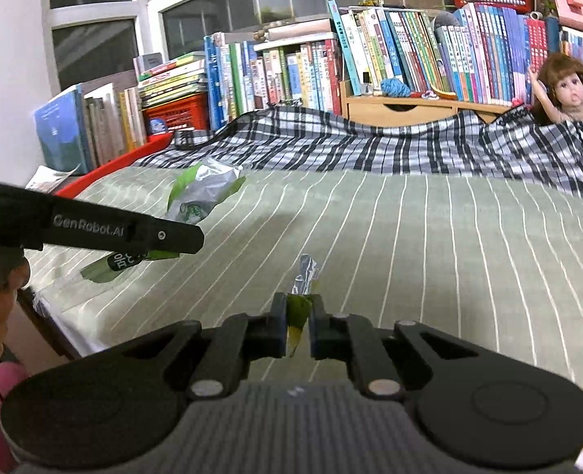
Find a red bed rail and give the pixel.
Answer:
(112, 167)

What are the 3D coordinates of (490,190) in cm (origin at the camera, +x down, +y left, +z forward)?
(-5.8, -25.6, 32.8)

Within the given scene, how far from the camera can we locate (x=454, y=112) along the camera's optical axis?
53.5 cm

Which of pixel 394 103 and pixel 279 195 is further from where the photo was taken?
pixel 394 103

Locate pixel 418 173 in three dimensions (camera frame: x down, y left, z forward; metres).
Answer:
(-0.091, -0.184, 0.409)

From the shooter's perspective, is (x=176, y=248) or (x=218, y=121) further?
(x=218, y=121)

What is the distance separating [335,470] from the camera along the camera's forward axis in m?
0.036

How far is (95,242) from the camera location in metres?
0.105

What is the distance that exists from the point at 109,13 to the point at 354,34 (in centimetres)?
86.0

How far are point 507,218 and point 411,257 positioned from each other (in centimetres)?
14.1

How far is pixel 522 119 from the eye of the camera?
1.472ft

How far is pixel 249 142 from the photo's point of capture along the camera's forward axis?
0.708m

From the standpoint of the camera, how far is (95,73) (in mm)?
769

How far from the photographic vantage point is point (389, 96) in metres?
0.601

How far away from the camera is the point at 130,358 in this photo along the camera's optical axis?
64 mm

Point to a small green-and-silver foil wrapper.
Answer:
(304, 289)

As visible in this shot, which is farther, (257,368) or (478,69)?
(478,69)

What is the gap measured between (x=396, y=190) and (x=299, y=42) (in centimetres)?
47.5

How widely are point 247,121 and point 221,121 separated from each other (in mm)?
92
